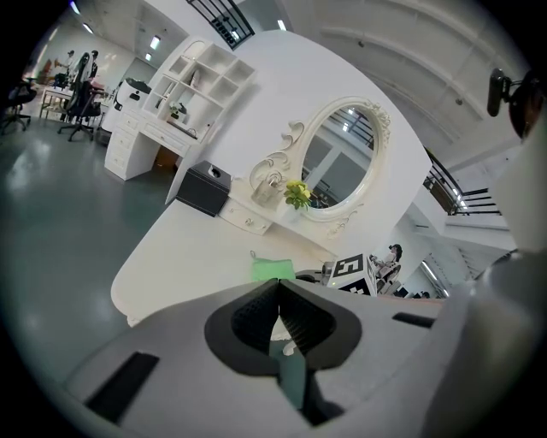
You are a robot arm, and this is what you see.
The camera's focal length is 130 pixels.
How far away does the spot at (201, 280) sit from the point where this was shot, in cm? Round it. 19 cm
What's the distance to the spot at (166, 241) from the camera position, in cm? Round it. 19 cm
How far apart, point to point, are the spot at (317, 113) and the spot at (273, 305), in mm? 564 mm
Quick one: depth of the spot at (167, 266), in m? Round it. 0.16 m
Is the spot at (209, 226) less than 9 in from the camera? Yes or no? No
